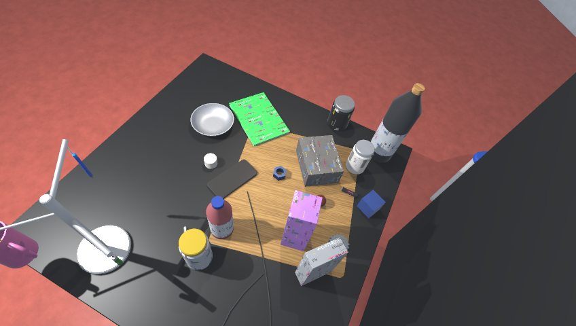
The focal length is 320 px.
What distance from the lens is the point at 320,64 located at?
246.3 cm

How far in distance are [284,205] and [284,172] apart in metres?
0.106

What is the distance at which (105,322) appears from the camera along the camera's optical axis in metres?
1.378

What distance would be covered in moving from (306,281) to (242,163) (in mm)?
415

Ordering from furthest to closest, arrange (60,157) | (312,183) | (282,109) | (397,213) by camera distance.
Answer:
(397,213) → (282,109) → (312,183) → (60,157)

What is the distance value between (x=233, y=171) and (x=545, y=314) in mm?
794

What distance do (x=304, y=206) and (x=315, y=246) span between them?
0.214 m

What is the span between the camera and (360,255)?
90.9cm

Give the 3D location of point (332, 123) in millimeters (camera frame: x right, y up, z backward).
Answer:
(158, 142, -1130)

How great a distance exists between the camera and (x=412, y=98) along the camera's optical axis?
2.872ft

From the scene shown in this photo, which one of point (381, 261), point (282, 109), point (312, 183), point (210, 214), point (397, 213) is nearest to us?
point (210, 214)

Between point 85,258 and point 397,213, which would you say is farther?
point 397,213

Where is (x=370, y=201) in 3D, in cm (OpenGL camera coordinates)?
(24.7, -11.5, -94.8)

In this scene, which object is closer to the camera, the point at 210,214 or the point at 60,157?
the point at 60,157

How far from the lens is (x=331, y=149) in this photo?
3.318ft

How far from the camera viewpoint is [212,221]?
78.9cm

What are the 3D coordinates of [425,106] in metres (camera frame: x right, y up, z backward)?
(1.012, 0.412, -2.334)

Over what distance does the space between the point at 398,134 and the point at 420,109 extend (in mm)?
97

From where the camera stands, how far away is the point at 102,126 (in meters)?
1.927

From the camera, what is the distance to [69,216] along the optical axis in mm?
652

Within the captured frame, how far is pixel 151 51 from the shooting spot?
2328 mm

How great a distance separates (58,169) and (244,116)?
0.615 meters

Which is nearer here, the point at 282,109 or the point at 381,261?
the point at 282,109
